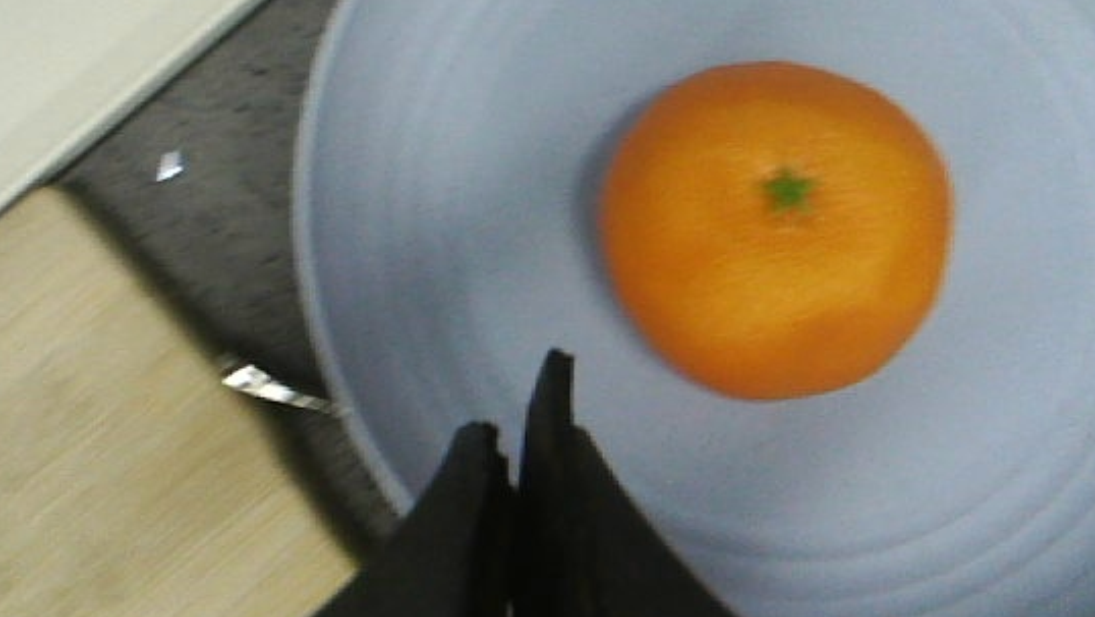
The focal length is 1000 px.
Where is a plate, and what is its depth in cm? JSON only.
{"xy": [949, 530], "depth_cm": 23.1}
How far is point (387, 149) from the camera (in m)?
0.239
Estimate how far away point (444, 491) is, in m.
0.104
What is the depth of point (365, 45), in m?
0.232
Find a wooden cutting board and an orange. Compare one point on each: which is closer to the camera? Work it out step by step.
Wooden cutting board: pixel (98, 536), depth: about 23.2 cm
Orange: pixel (778, 200), depth: about 19.2 cm
Compare the depths: 19.2 < 23.2
Closer to the camera: orange
